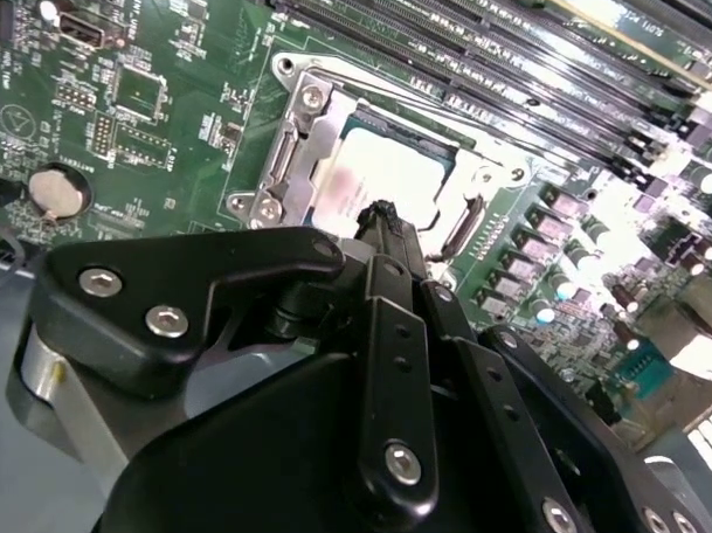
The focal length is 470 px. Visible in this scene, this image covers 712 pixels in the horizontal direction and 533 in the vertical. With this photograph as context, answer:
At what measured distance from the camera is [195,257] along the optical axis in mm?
88

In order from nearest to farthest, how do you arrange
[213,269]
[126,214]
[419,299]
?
[213,269]
[419,299]
[126,214]

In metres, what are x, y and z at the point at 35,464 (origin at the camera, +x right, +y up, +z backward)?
(-0.175, -0.108, -0.249)

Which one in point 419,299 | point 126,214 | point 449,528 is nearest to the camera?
point 449,528

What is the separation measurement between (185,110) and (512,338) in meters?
0.136

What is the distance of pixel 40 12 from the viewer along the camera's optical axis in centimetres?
15.1

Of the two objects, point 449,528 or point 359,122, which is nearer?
point 449,528

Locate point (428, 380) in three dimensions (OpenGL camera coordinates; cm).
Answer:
(1.3, -2.0, -8.3)

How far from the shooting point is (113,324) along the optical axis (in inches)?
2.62

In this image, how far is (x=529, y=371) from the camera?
0.362 feet

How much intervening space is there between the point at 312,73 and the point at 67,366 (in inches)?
4.85

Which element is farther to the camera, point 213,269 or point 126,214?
point 126,214

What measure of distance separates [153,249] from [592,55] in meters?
0.152

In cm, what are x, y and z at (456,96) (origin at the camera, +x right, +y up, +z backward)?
(3.5, 6.0, -16.3)

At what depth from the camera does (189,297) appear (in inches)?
3.08

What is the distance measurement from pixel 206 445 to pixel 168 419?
13mm

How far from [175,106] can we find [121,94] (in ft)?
0.065

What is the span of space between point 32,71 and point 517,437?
0.627 ft

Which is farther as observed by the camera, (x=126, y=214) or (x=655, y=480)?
(x=126, y=214)

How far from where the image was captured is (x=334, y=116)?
0.529 feet

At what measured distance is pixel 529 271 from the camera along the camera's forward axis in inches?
7.66

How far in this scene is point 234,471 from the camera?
0.197 feet

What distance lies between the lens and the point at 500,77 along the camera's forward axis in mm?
159
